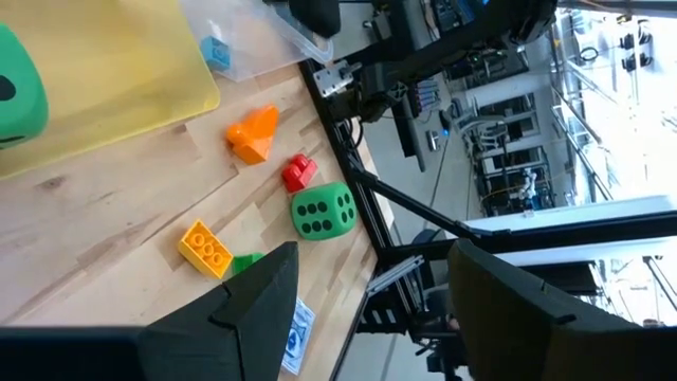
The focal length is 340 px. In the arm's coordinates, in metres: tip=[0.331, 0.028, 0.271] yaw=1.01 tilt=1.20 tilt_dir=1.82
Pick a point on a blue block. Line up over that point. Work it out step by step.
Blue block: at (215, 49)
Spot straight below the gripper: (8, 299)
Error right in the image ~ 0.101 m
Error up in the image ~ 0.304 m
Image right, in the arm's axes = (cos(yaw), sin(yaw)) = (cos(1.01), sin(1.01)) = (0.532, 0.847)
Image up, in the arm's axes = (-sin(yaw), cos(yaw)) = (-0.847, 0.532)
Move = error right * image right + error up * image up = 0.101 * (0.532, 0.847) + 0.304 * (-0.847, 0.532) = (-0.204, 0.247) m
Target = tip + move = (0.331, 0.028) + (-0.204, 0.247) = (0.127, 0.275) m
Length of the move = sqrt((-0.204)**2 + 0.247**2) = 0.320 m
Already lined up (within 0.02 m)? 0.320 >= 0.02, so no
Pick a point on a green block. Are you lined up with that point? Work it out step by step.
Green block: at (24, 110)
Spot straight below the gripper: (8, 299)
Error right in the image ~ -0.048 m (measured in the arm's xy plane; from this camera angle, the point appears right of the landing spot)
Error up in the image ~ 0.101 m
Image right, in the arm's axes = (cos(yaw), sin(yaw)) = (cos(1.01), sin(1.01)) = (0.532, 0.847)
Image up, in the arm's axes = (-sin(yaw), cos(yaw)) = (-0.847, 0.532)
Move = error right * image right + error up * image up = -0.048 * (0.532, 0.847) + 0.101 * (-0.847, 0.532) = (-0.111, 0.013) m
Target = tip + move = (0.331, 0.028) + (-0.111, 0.013) = (0.220, 0.041) m
Length of the move = sqrt((-0.111)**2 + 0.013**2) = 0.112 m
Lined up (within 0.02 m)? 0.112 >= 0.02, so no
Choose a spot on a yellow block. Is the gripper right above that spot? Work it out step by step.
Yellow block: at (203, 249)
Spot straight below the gripper: (8, 299)
Error right in the image ~ 0.140 m
Error up in the image ~ 0.062 m
Image right, in the arm's axes = (cos(yaw), sin(yaw)) = (cos(1.01), sin(1.01)) = (0.532, 0.847)
Image up, in the arm's axes = (-sin(yaw), cos(yaw)) = (-0.847, 0.532)
Move = error right * image right + error up * image up = 0.140 * (0.532, 0.847) + 0.062 * (-0.847, 0.532) = (0.022, 0.152) m
Target = tip + move = (0.331, 0.028) + (0.022, 0.152) = (0.353, 0.180) m
Length of the move = sqrt(0.022**2 + 0.152**2) = 0.154 m
Lined up (within 0.02 m)? 0.154 >= 0.02, so no
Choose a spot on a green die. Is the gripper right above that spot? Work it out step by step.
Green die: at (323, 205)
Spot straight below the gripper: (8, 299)
Error right in the image ~ 0.312 m
Error up in the image ~ 0.161 m
Image right, in the arm's axes = (cos(yaw), sin(yaw)) = (cos(1.01), sin(1.01)) = (0.532, 0.847)
Image up, in the arm's axes = (-sin(yaw), cos(yaw)) = (-0.847, 0.532)
Move = error right * image right + error up * image up = 0.312 * (0.532, 0.847) + 0.161 * (-0.847, 0.532) = (0.030, 0.350) m
Target = tip + move = (0.331, 0.028) + (0.030, 0.350) = (0.361, 0.378) m
Length of the move = sqrt(0.030**2 + 0.350**2) = 0.351 m
Lined up (within 0.02 m)? 0.351 >= 0.02, so no
